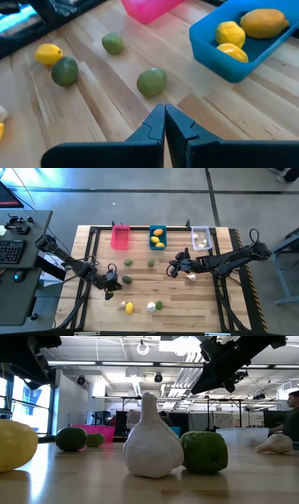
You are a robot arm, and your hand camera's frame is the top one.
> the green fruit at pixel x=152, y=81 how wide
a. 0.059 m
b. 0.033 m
a. 0.059 m
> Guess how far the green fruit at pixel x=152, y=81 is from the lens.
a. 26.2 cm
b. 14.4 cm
a. 26.2 cm
